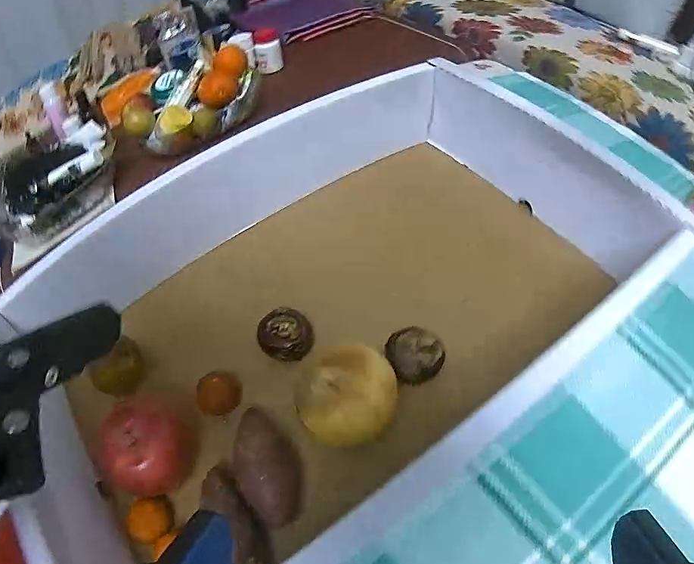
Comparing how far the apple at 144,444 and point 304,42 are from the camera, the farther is point 304,42.
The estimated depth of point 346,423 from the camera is 10.4 inches.
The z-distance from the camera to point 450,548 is 9.8 inches.
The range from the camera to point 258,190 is 16.6 inches.
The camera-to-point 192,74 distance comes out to 26.7 inches.
